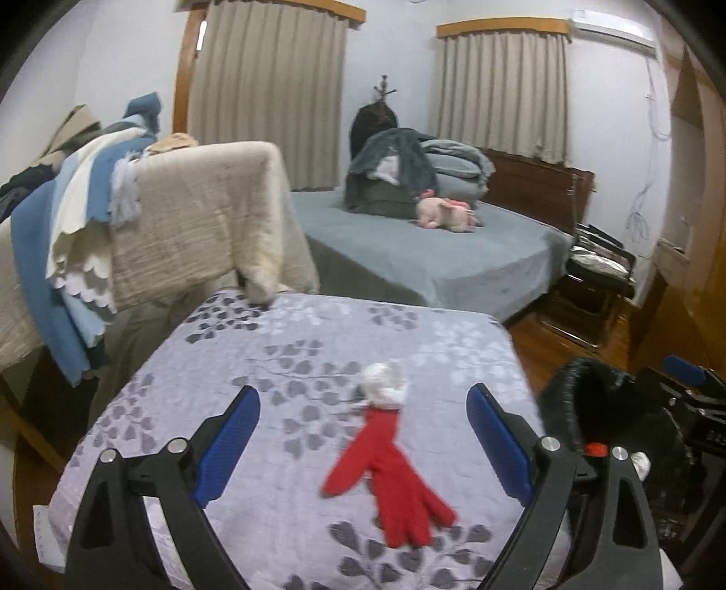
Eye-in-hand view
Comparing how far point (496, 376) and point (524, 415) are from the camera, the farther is point (496, 376).
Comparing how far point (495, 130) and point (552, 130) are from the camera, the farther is point (495, 130).
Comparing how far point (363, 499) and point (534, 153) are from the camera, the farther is point (534, 153).
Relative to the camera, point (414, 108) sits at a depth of 8.6 ft.
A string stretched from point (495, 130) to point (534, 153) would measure 1.5 ft.
